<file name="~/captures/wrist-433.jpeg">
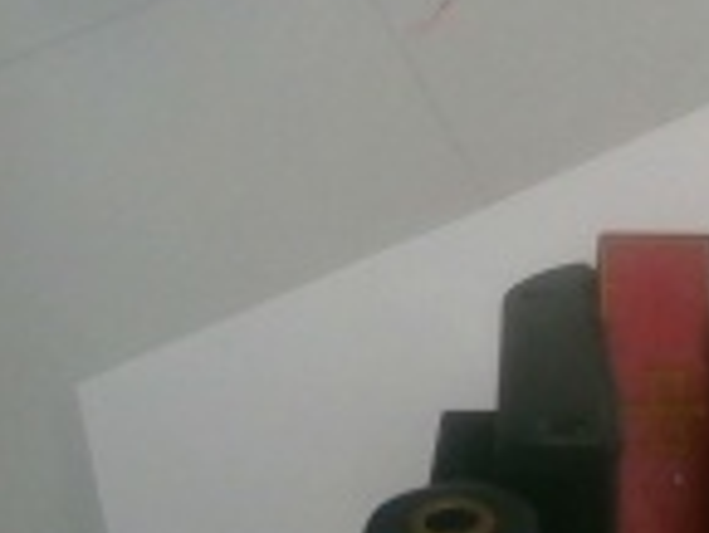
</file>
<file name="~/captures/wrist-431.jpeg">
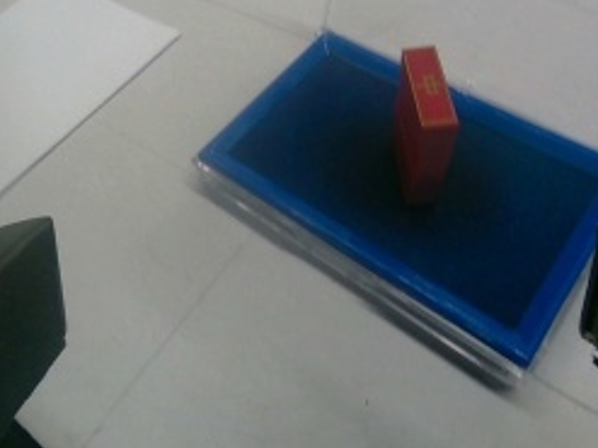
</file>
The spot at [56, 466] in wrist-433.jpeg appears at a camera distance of 20.1 centimetres.
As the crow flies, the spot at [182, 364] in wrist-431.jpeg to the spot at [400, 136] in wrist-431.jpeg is 10.8 centimetres.
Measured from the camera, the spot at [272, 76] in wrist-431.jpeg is 24.3 centimetres away.
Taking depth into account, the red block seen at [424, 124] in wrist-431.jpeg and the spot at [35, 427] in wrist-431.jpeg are 15.8 centimetres apart.
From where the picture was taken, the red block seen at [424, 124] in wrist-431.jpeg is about 14.9 centimetres away.
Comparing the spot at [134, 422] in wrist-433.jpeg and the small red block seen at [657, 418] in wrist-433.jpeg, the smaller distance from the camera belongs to the small red block seen at [657, 418] in wrist-433.jpeg.
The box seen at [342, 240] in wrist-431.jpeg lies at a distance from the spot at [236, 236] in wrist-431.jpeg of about 4.5 centimetres.
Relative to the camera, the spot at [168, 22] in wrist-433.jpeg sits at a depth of 25.4 centimetres.
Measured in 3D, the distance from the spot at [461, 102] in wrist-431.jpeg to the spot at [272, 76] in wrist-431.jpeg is 8.7 centimetres.
